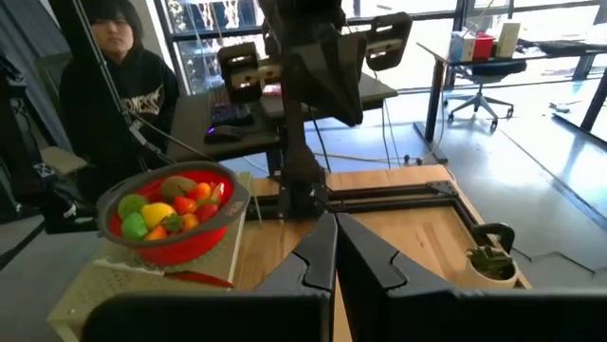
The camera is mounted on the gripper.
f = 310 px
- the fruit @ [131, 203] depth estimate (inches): 17.8
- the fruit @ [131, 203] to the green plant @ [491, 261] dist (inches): 22.8
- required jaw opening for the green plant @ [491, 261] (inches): 1.9
